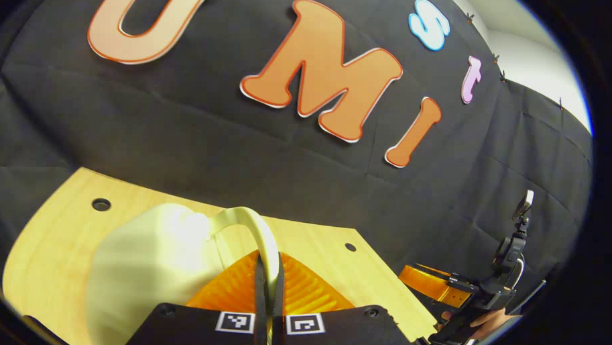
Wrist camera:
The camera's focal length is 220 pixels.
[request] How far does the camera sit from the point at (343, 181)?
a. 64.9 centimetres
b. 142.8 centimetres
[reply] a
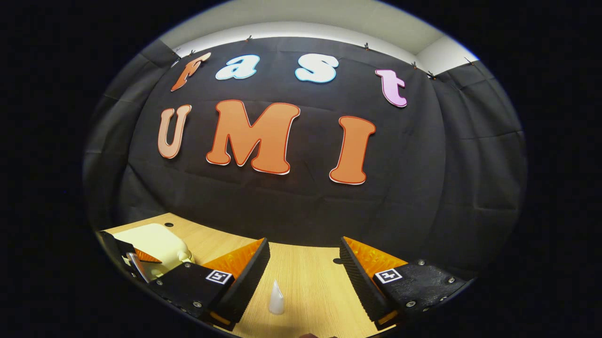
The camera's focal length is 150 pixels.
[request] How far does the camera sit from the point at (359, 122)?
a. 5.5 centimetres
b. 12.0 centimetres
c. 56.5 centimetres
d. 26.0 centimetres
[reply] c
